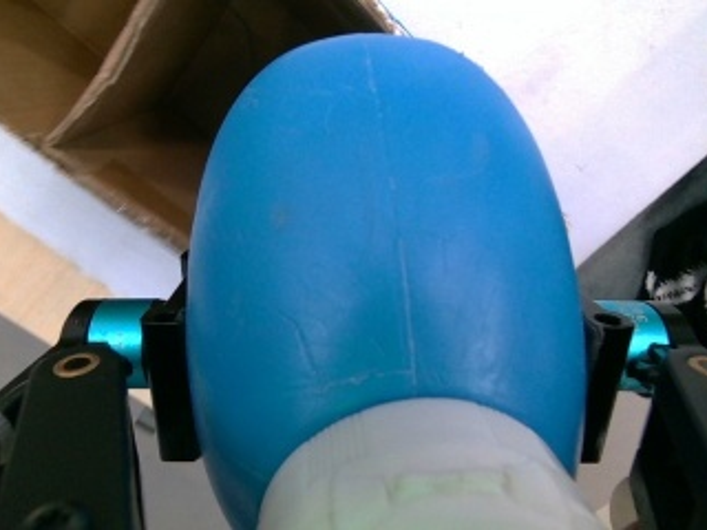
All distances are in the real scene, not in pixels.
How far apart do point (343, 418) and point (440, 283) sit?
0.90 inches

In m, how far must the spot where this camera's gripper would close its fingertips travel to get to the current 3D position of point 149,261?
0.255

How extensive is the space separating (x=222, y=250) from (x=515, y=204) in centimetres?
4.6

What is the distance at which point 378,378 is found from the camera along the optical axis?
0.064m

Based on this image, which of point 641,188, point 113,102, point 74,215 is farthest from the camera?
point 641,188

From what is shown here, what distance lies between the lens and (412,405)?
0.204ft

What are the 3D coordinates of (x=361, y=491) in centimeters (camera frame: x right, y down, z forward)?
(0.1, 2.5, 5.2)

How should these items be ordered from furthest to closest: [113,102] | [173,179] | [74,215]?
[74,215], [173,179], [113,102]

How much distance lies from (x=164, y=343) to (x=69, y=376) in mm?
18

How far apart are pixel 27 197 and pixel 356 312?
1.053 feet

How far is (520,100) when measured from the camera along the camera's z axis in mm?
319

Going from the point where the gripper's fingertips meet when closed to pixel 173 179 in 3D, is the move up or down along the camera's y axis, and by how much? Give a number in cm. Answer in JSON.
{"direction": "up", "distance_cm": 4.3}

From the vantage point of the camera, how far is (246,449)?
0.067 m

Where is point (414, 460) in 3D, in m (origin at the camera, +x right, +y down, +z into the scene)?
(0.007, 0.022, 0.054)

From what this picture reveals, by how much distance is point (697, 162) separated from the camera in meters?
0.349

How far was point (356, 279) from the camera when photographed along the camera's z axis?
2.67 inches

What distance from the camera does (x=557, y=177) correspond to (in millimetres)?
342

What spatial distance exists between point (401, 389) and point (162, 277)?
0.985ft

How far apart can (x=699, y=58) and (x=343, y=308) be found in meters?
0.365

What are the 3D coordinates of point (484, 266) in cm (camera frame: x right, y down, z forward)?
(1.9, 0.0, 7.0)

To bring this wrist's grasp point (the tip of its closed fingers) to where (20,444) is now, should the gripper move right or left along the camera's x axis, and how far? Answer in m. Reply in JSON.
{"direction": "left", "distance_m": 0.043}

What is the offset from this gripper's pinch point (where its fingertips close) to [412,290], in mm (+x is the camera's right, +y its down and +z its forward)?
(6, -4, -46)

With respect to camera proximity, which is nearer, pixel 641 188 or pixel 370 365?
pixel 370 365

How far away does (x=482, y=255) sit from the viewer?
0.232ft

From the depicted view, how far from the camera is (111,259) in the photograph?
1.054ft

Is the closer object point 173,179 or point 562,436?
point 562,436
